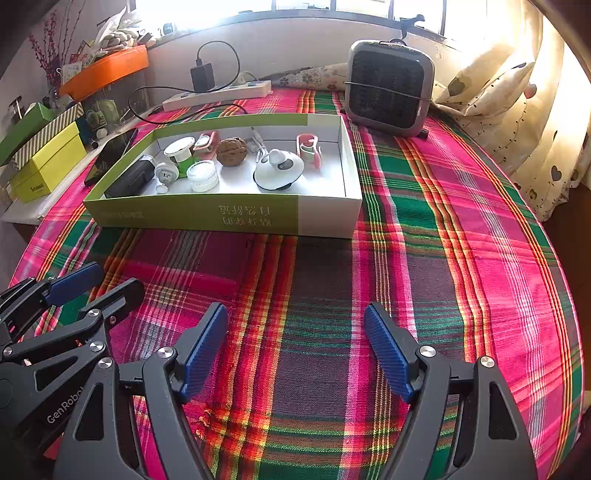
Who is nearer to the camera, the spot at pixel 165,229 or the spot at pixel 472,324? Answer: The spot at pixel 472,324 is nearer the lens.
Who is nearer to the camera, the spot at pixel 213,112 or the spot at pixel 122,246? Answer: The spot at pixel 122,246 is nearer the lens.
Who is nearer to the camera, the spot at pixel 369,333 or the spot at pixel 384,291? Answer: The spot at pixel 369,333 is nearer the lens.
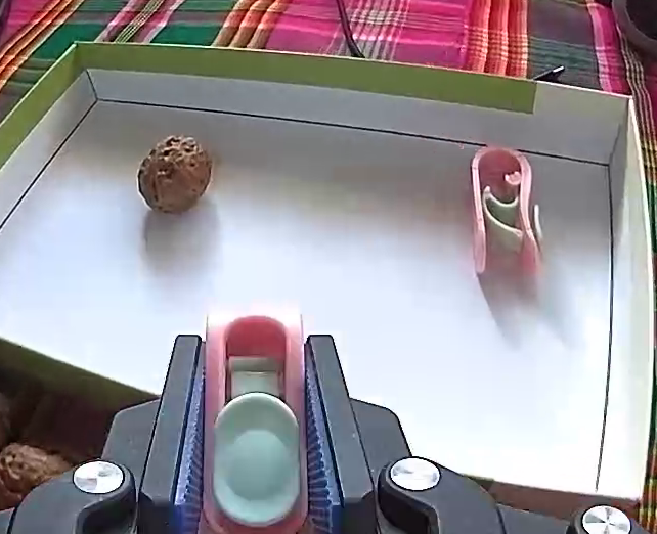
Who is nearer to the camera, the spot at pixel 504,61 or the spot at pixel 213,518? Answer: The spot at pixel 213,518 is nearer the lens.
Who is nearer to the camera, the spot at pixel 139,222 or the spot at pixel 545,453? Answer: The spot at pixel 545,453 is nearer the lens.
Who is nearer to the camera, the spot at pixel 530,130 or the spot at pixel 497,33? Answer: The spot at pixel 530,130 is nearer the lens.
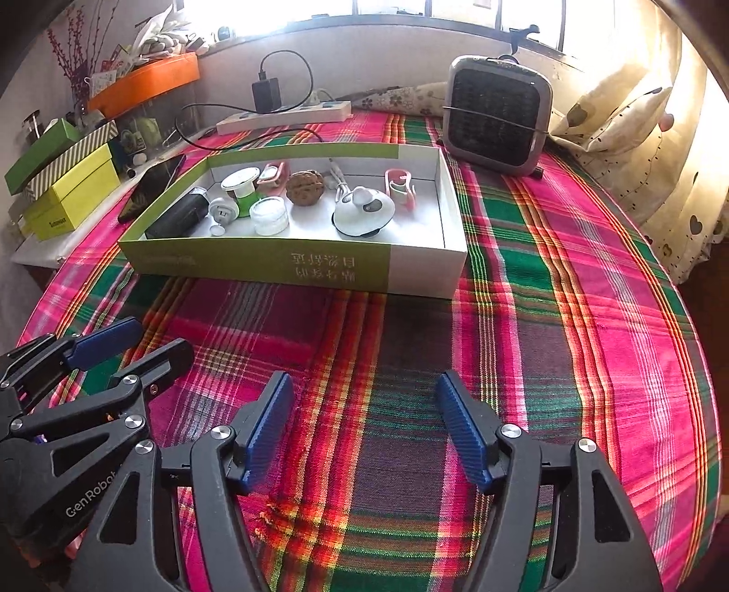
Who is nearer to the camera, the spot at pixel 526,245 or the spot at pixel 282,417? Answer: The spot at pixel 282,417 is nearer the lens.
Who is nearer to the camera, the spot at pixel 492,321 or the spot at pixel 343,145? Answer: The spot at pixel 492,321 is nearer the lens.
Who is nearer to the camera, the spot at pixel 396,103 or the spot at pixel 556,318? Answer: The spot at pixel 556,318 is nearer the lens.
